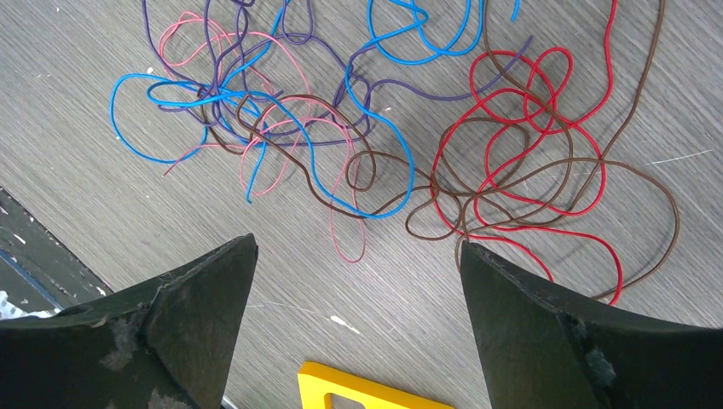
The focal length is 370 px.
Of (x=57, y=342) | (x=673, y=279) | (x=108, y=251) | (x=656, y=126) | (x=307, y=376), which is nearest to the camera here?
(x=57, y=342)

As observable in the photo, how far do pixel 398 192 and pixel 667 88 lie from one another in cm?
15.8

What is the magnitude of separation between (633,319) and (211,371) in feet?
0.357

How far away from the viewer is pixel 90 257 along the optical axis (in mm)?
327

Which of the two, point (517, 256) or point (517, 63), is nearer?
point (517, 63)

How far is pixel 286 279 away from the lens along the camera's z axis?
0.942 feet

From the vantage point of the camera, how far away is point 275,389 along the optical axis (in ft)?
1.065

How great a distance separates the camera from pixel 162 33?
0.250 m

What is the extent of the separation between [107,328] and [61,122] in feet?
1.024

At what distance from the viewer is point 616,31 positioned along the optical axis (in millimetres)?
193

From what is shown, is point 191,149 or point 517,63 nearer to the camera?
point 517,63

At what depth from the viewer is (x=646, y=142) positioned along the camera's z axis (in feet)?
0.673

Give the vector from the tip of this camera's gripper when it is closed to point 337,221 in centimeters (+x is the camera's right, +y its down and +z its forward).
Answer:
(-1.6, -0.6, 11.3)

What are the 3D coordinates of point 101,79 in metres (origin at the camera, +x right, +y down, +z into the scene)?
(-0.195, -0.094, 0.271)

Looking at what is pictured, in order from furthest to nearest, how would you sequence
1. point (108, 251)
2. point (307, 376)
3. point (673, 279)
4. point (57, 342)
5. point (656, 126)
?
1. point (108, 251)
2. point (307, 376)
3. point (673, 279)
4. point (656, 126)
5. point (57, 342)

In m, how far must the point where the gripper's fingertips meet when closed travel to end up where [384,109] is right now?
0.115

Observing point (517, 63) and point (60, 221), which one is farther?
point (60, 221)

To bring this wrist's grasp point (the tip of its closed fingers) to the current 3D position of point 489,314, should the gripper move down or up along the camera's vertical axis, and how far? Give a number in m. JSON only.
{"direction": "down", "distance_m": 0.018}

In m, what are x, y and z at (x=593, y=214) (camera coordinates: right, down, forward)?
(0.140, 0.005, 0.223)

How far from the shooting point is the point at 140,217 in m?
0.301

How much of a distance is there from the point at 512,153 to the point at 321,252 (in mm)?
148

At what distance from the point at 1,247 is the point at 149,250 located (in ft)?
0.550

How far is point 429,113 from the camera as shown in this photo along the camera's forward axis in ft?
0.744

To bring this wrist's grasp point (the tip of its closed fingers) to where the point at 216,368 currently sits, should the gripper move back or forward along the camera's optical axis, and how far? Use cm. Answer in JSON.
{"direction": "back", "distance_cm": 3.7}

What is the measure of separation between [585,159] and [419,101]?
0.324 ft

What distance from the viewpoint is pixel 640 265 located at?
0.740ft

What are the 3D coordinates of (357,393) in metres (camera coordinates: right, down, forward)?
(-0.005, 0.146, 0.285)
